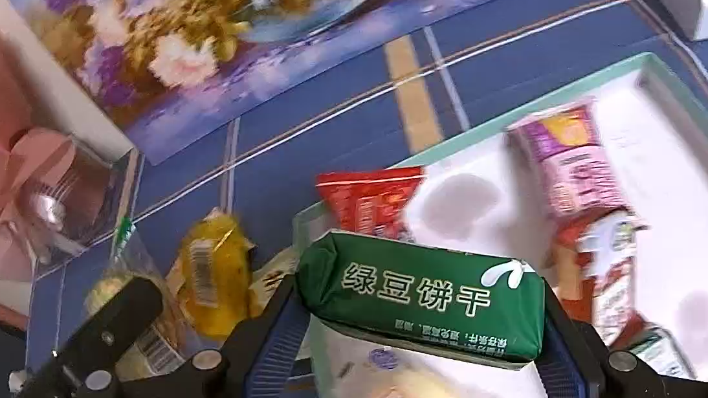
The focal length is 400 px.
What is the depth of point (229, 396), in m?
0.07
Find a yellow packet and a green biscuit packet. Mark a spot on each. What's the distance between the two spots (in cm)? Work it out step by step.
Yellow packet: at (214, 250), depth ≈ 26.3 cm
Green biscuit packet: at (476, 308), depth ≈ 9.2 cm
Difference in the image plane ≈ 16.1 cm
Depth difference = 26.3 - 9.2 = 17.1 cm
Distance = sqrt(difference in the image plane^2 + depth difference^2) = sqrt(16.1^2 + 17.1^2) = 23.5 cm
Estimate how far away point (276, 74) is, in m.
0.40
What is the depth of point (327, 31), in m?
0.37
